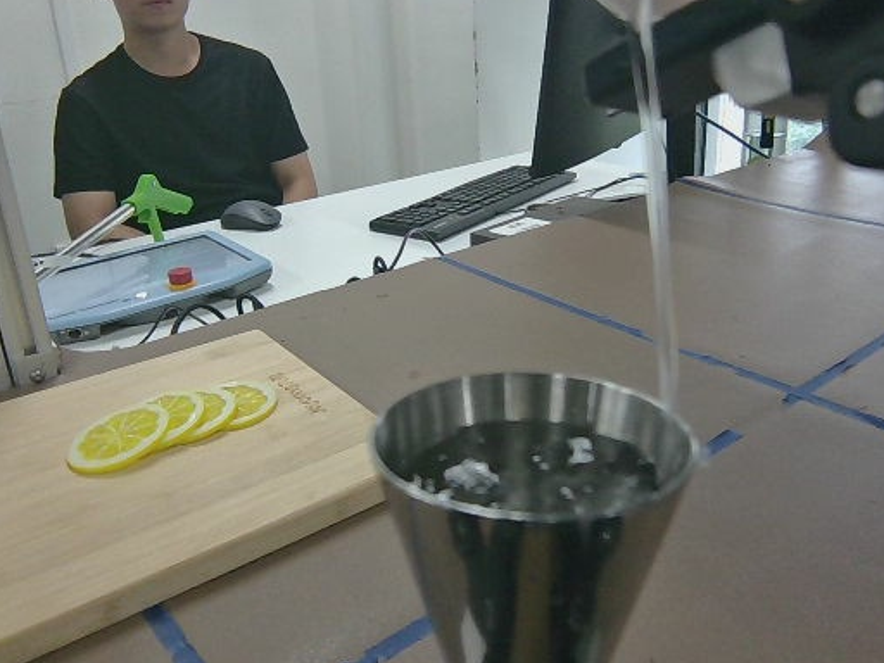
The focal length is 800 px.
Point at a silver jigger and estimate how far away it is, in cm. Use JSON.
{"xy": [530, 568], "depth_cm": 10.2}
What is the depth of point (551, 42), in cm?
92.5
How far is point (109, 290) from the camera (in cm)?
99.1
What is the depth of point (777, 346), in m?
0.601
